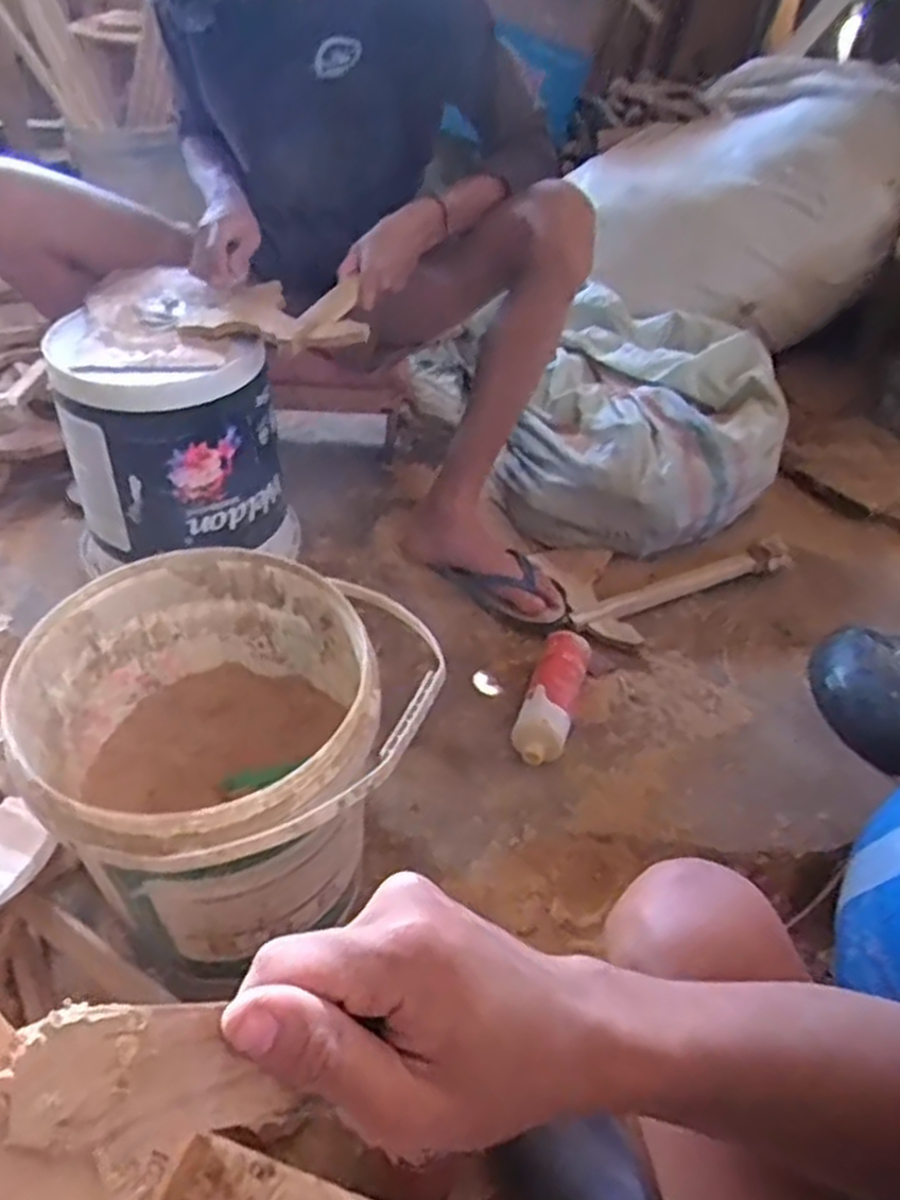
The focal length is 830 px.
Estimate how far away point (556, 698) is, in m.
1.057
